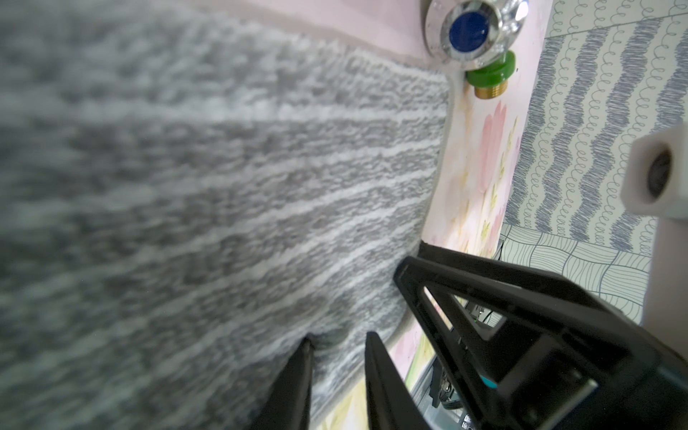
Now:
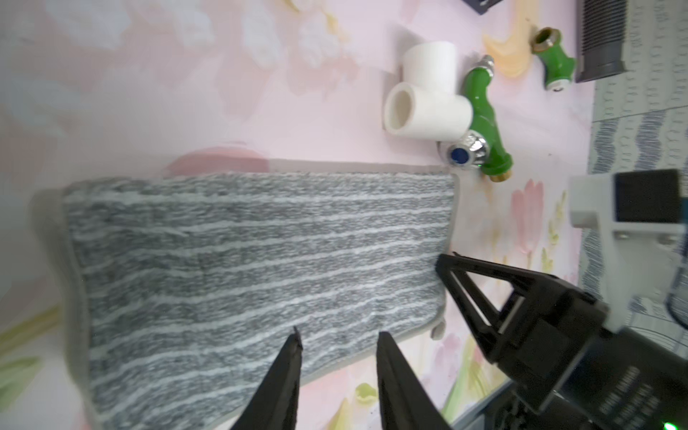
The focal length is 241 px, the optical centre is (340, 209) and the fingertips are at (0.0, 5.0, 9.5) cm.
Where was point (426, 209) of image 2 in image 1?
[408, 145]
